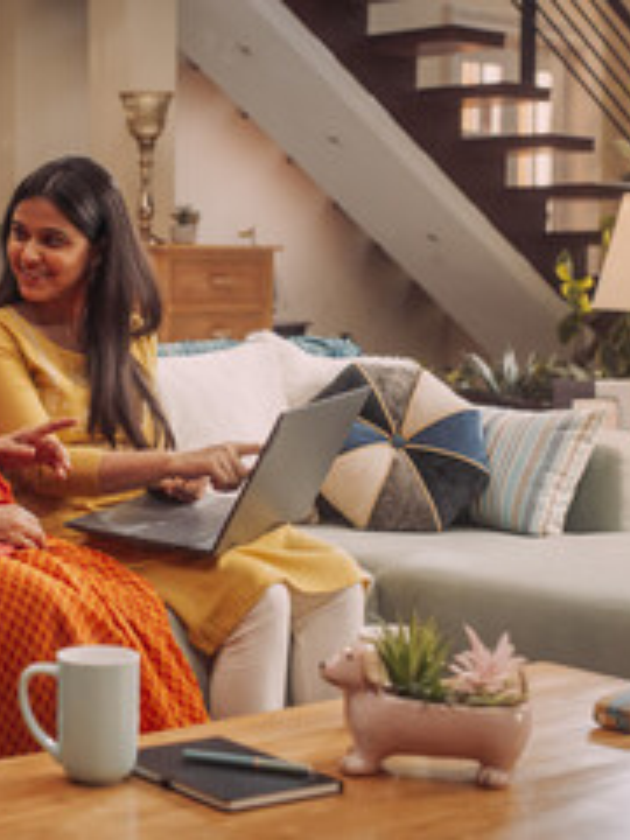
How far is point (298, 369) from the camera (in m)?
3.57
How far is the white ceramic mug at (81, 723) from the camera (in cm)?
164.0
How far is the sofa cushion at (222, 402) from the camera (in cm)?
339.3
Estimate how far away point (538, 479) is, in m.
3.40
